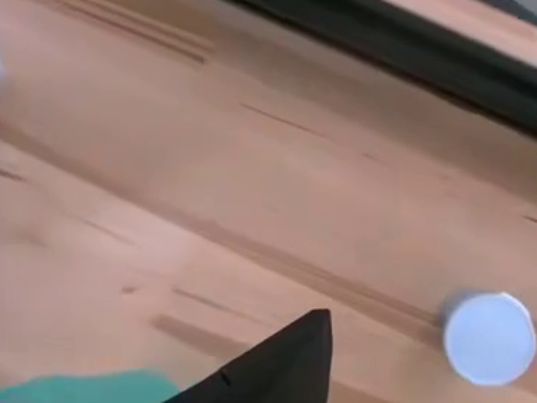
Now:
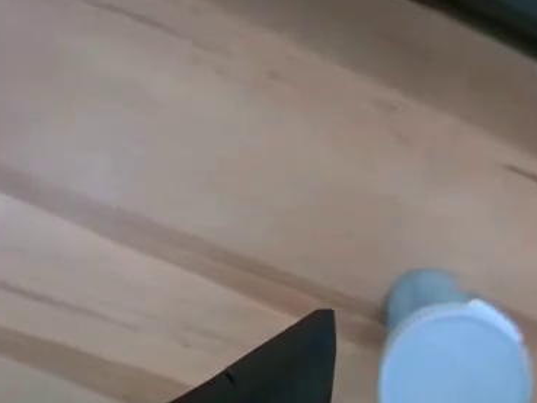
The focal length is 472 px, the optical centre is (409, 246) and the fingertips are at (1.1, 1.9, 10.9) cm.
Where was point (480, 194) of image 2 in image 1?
[509, 236]
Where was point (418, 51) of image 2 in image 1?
[461, 138]
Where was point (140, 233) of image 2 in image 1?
[278, 260]
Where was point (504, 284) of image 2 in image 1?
[530, 300]
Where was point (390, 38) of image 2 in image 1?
[442, 130]
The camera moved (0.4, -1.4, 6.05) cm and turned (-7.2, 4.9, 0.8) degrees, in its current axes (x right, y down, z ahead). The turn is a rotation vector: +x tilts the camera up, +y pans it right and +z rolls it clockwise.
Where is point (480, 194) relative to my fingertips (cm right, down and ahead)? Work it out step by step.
Same point in image 1: (509, 236)
Lens distortion: small
With the camera's turn undone = (509, 236) rotated by (7.2, -4.9, -0.8) degrees = (468, 176)
Disparity in y = 176 - 194 = -18 px
Pixels from centre = 176 - 246 = -70 px
Depth = (focal length * move down - pixels from centre * move ahead) / disparity = (472 * (-1.4) - (-70) * 6.05) / (-18) = (-660.8 - (-423.5)) / (-18) = -237.3 / (-18) = 13.2 cm
Right of the camera = (x - centre x) * depth / focal length = (480 - 409) * 13.2 / 472 = 2.0 cm
Down from the camera = (y - centre y) * depth / focal length = (194 - 246) * 13.2 / 472 = -1.5 cm
Offset = (right, down, depth) - fingertips = (2.0, -1.5, 13.2) - (1.1, 1.9, 10.9) = (0.9, -3.4, 2.3) cm
Would the fingertips close on that exact spot? no
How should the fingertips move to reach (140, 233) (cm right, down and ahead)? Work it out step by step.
Same point in image 1: (278, 260)
Lens distortion: small
With the camera's turn undone = (278, 260) rotated by (7.2, -4.9, -0.8) degrees = (232, 202)
Disparity in x = 232 - 140 = 92 px
Pixels from centre = 232 - 409 = -177 px
Depth = (focal length * move right - pixels from centre * move ahead) / disparity = (472 * 0.4 - (-177) * 6.05) / 92 = (188.8 - (-1070.85)) / 92 = 1259.65 / 92 = 13.7 cm
Right of the camera = (x - centre x) * depth / focal length = (140 - 409) * 13.7 / 472 = -7.8 cm
Down from the camera = (y - centre y) * depth / focal length = (233 - 246) * 13.7 / 472 = -0.4 cm
Offset = (right, down, depth) - fingertips = (-7.8, -0.4, 13.7) - (1.1, 1.9, 10.9) = (-8.9, -2.3, 2.8) cm
Would the fingertips close on that exact spot? no
